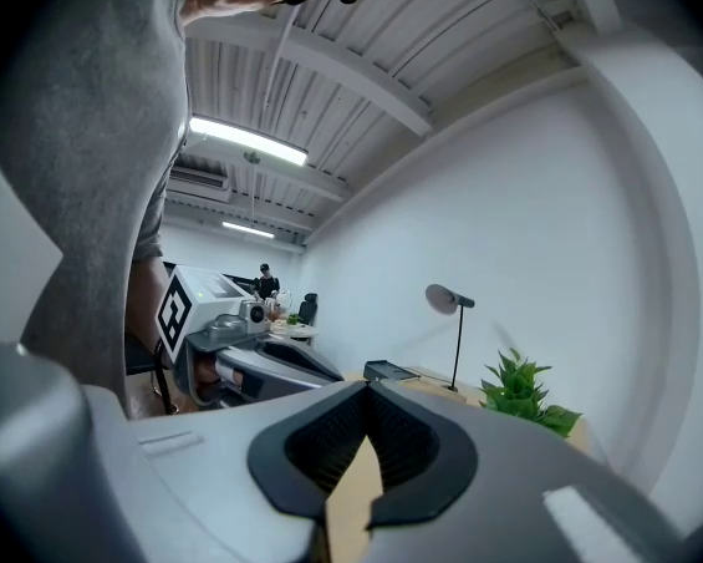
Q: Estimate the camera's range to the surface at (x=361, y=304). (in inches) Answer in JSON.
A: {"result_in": 75.6}
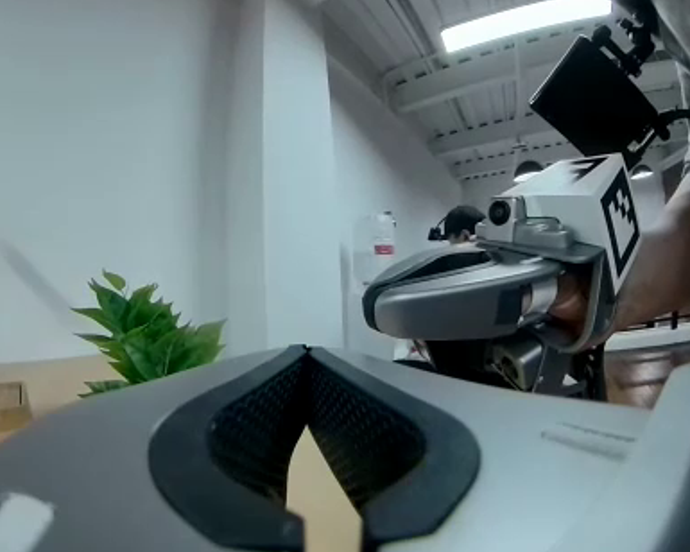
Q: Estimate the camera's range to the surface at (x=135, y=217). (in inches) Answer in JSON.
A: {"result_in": 29.1}
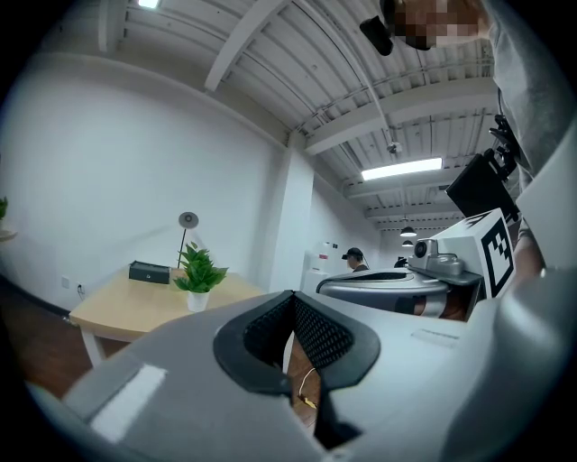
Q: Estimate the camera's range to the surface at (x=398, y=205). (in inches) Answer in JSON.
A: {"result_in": 149.6}
